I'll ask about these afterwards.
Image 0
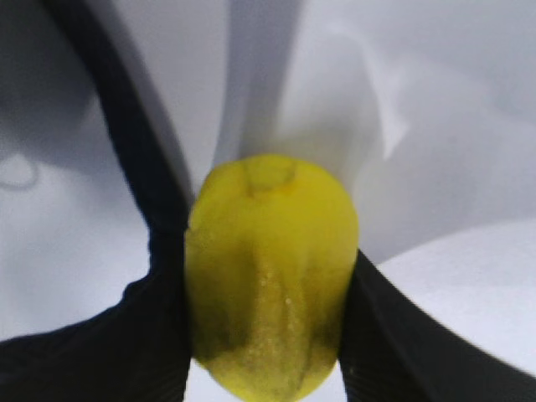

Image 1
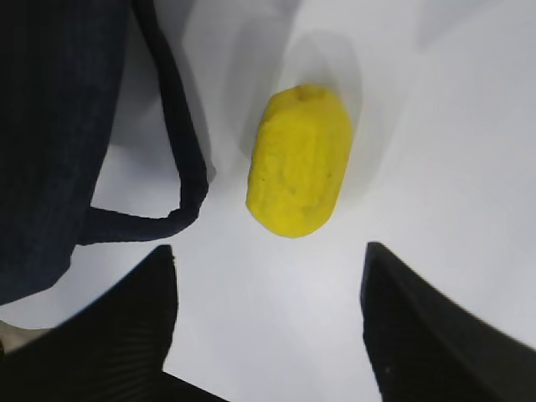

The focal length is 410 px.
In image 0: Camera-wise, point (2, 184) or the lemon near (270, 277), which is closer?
lemon near (270, 277)
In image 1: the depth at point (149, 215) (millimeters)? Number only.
264
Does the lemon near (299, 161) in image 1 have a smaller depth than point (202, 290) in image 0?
No.
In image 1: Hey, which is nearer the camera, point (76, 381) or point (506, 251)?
point (76, 381)
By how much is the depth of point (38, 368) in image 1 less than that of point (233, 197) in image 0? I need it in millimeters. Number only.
25
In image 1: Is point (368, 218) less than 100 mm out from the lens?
No.
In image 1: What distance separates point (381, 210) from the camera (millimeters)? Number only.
214
